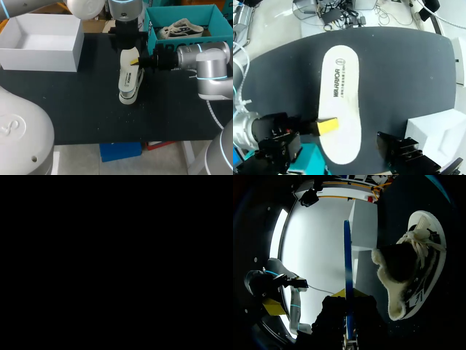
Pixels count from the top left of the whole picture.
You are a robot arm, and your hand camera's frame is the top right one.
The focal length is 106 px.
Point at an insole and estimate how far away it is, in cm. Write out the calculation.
Pixel: (340, 100)
Edge pixels: (319, 105), (358, 104)
Span in pixels = √((358 − 319)² + (105 − 104)²) = 39 px
Physical span ≈ 7.1 cm
Depth = focal length × physical span ÷ span in pixels = 106 × 7.1 ÷ 39 = 19.3 cm
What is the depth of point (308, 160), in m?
0.309
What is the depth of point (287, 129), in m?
0.168
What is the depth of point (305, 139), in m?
0.412
